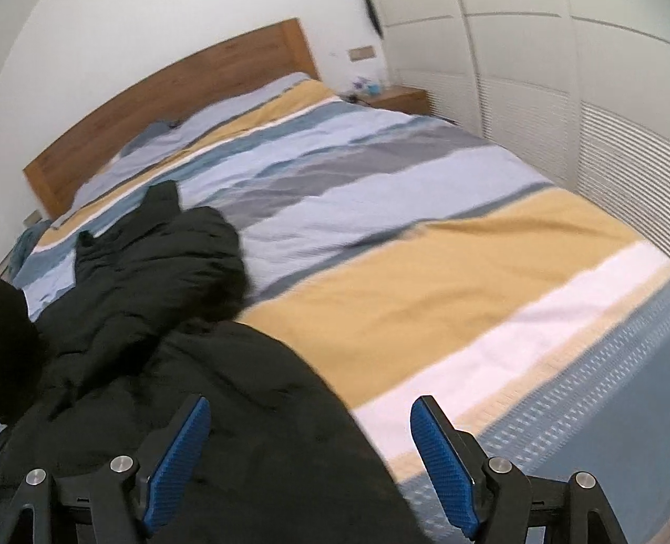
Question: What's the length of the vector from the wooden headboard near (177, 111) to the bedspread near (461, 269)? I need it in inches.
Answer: ~69.4 in

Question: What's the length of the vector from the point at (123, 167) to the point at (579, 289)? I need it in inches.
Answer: ~69.8 in

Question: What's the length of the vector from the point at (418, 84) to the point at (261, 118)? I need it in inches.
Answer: ~37.0 in

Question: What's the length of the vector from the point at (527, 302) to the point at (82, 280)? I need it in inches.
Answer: ~29.0 in

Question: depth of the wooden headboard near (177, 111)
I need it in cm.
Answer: ~148.2 cm

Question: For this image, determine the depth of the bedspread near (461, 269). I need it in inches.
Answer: ~12.8 in

